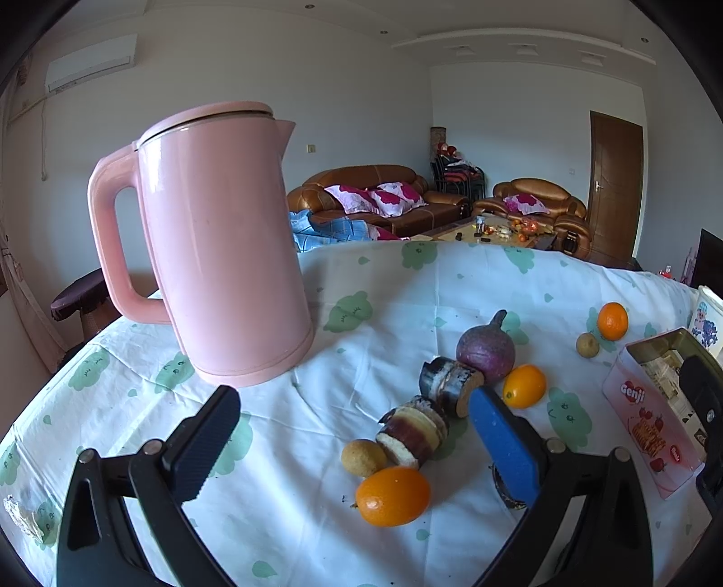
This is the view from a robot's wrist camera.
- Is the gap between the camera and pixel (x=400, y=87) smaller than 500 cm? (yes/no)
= Yes
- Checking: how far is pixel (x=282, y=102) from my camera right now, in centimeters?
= 207
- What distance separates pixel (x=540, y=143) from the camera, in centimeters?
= 276
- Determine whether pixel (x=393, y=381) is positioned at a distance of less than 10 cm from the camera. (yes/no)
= No
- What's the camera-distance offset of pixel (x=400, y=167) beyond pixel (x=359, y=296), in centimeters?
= 286
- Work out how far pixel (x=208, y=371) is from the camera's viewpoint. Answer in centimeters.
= 22
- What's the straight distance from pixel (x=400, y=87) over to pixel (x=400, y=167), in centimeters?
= 139
